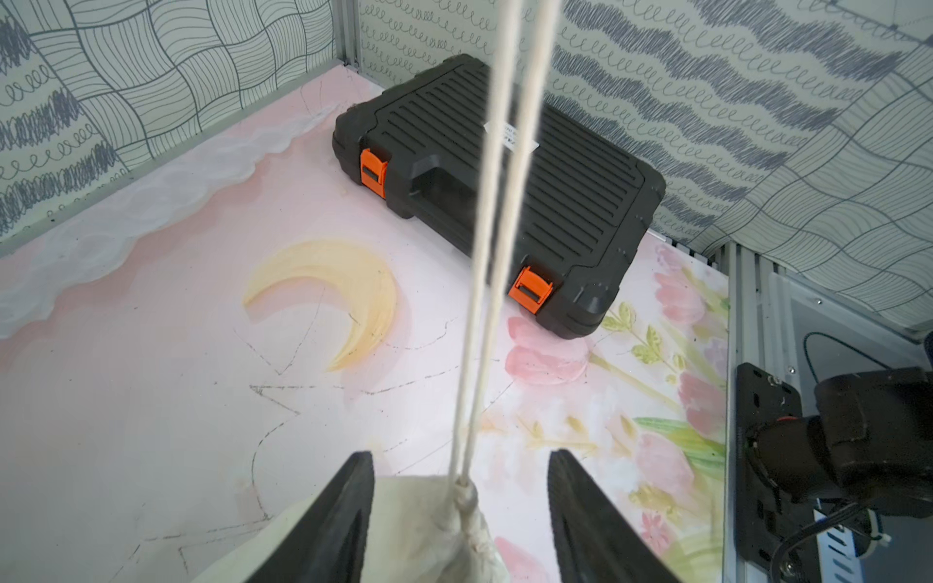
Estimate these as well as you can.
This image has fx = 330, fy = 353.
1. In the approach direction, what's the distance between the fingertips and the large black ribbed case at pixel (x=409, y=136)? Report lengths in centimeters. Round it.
36 centimeters
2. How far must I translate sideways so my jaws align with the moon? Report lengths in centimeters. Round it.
13 centimeters to the left
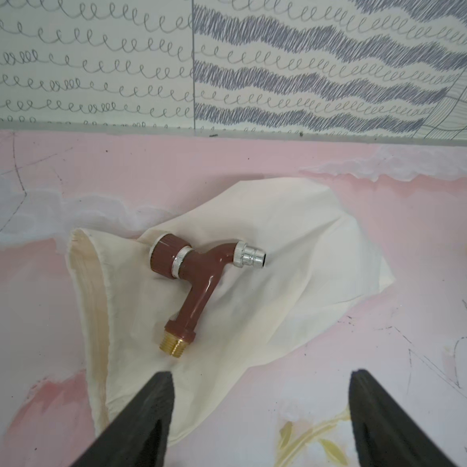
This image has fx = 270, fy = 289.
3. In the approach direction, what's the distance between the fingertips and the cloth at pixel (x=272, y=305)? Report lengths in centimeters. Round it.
13 centimeters
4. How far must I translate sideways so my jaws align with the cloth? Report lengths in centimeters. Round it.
1 centimeter to the right
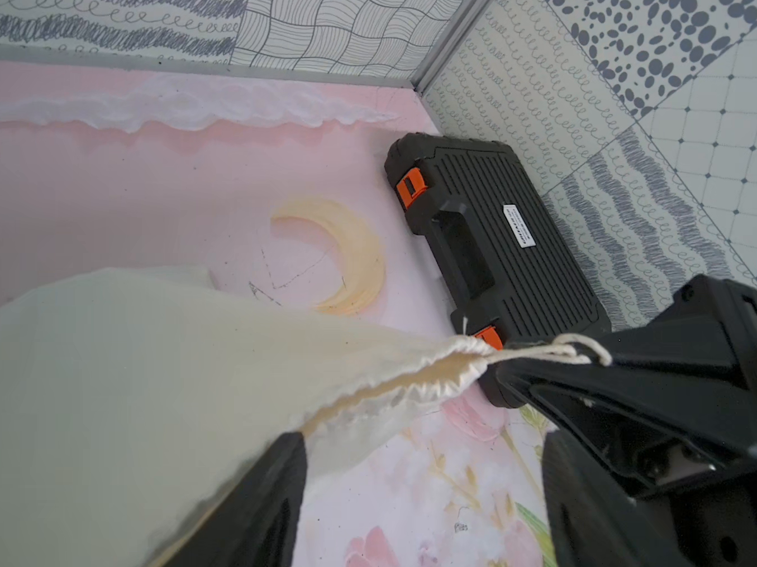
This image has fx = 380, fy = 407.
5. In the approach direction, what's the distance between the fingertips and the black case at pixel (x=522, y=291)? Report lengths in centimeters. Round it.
36 centimeters
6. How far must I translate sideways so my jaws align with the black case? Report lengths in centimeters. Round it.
13 centimeters to the right
